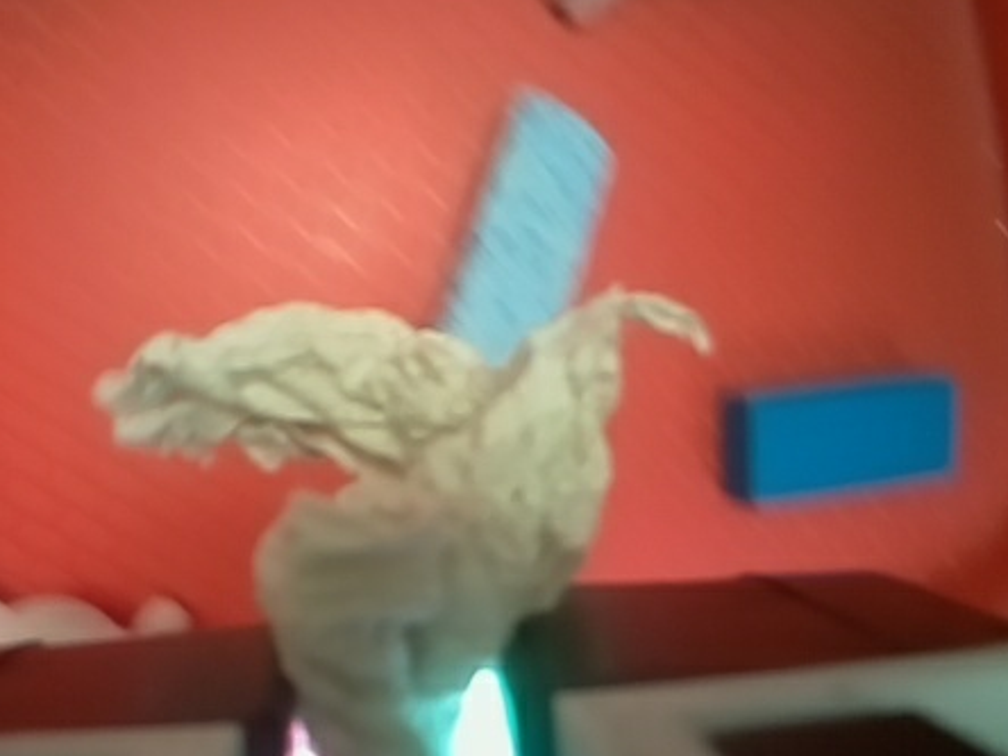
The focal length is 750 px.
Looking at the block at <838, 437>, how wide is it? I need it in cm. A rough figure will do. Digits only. 3
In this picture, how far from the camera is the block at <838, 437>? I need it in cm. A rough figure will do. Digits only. 19
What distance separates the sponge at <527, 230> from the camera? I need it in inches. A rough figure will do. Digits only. 7
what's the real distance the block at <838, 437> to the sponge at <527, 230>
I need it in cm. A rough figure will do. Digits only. 10
